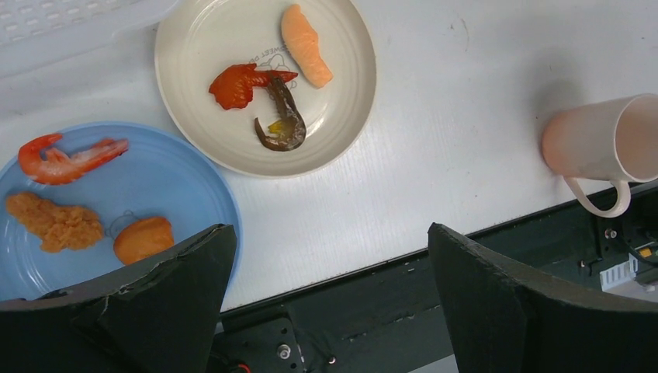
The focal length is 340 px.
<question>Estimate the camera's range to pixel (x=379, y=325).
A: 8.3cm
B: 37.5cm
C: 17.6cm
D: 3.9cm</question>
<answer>B</answer>
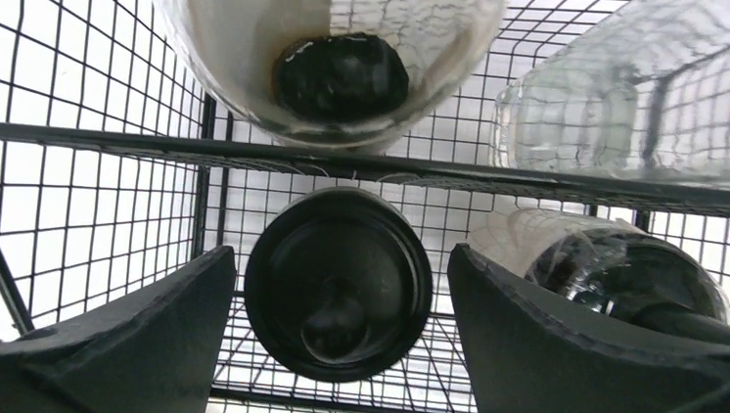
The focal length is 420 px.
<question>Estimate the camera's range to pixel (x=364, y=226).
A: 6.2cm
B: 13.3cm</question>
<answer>B</answer>
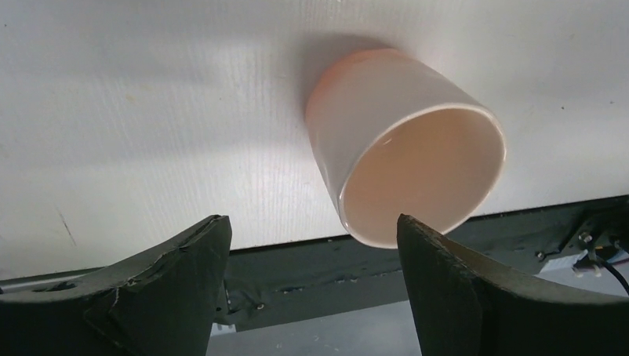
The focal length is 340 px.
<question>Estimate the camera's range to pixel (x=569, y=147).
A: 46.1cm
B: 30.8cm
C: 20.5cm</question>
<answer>B</answer>
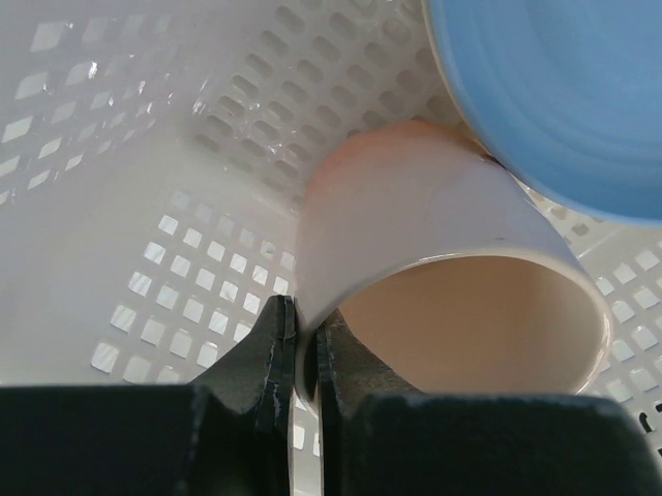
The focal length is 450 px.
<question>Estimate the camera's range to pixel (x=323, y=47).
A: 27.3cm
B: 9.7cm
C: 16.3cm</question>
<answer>C</answer>
